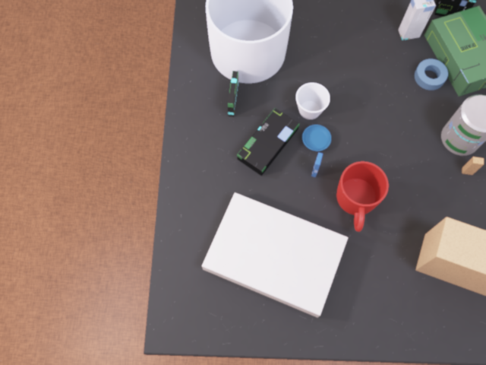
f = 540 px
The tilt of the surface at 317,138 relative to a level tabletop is 0 deg.
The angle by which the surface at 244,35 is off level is 0 deg.
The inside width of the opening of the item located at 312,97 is 5.9 cm.
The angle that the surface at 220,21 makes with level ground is 88 deg.
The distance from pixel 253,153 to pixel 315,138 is 13.0 cm.
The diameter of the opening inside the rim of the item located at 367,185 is 7.7 cm.
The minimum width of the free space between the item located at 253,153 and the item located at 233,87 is 6.0 cm.
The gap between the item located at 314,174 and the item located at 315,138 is 2.5 cm.
